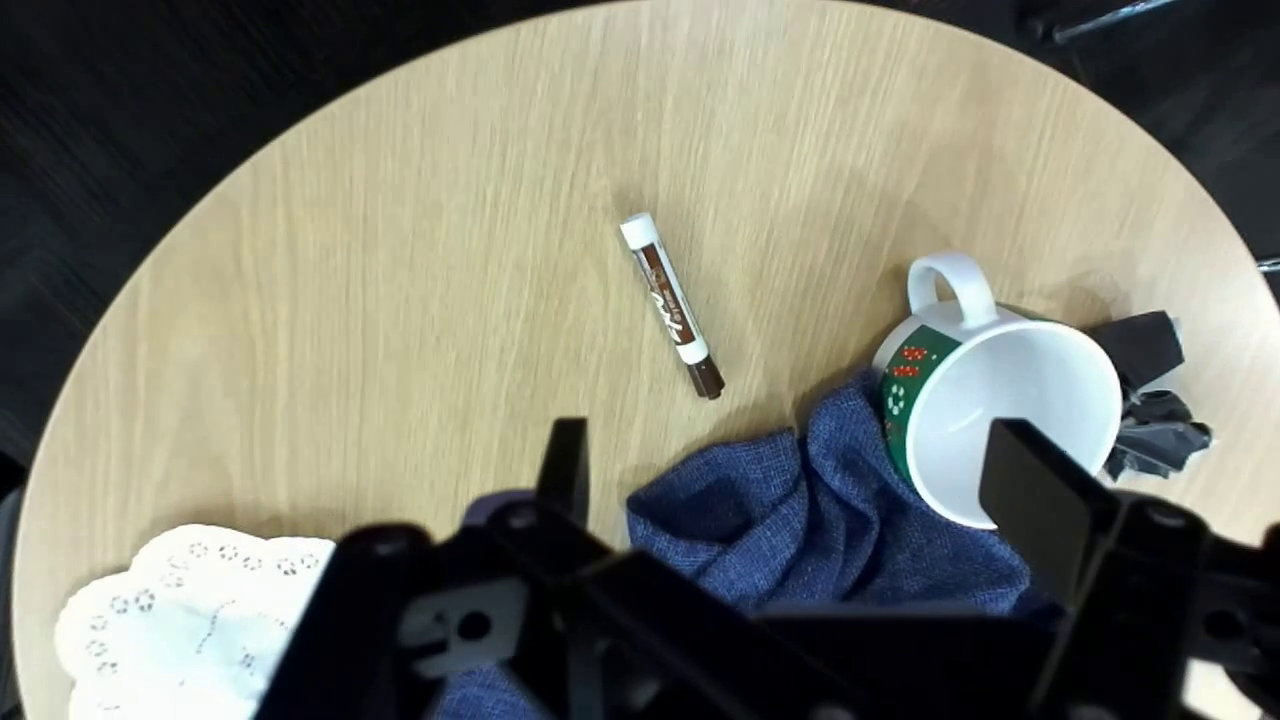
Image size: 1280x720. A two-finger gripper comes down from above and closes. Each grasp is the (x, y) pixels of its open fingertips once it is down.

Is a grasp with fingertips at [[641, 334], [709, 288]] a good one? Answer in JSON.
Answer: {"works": true}

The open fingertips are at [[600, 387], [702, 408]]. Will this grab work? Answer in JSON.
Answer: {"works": false, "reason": "misses"}

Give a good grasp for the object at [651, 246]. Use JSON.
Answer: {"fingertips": [[644, 321], [702, 293]]}

